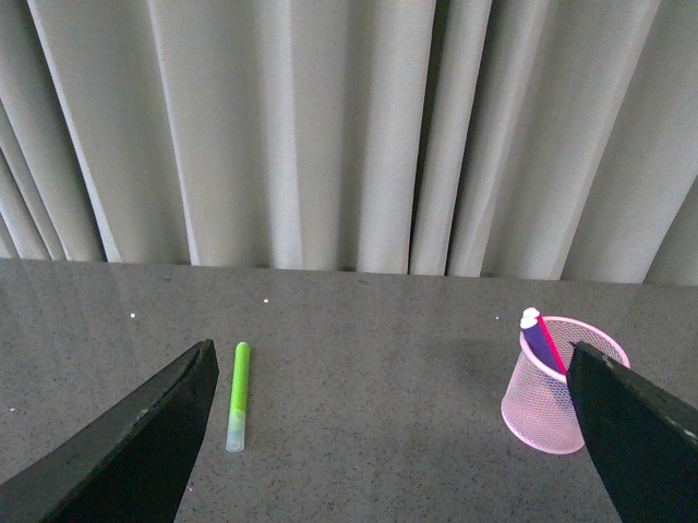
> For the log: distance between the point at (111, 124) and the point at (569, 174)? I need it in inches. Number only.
24
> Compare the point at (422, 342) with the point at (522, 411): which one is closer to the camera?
point at (522, 411)
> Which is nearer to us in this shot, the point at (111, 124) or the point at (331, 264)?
point at (111, 124)
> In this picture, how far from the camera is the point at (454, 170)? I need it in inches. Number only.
23
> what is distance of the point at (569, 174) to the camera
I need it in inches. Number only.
23
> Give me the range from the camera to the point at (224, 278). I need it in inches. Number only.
25
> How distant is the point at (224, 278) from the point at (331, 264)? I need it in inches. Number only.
6
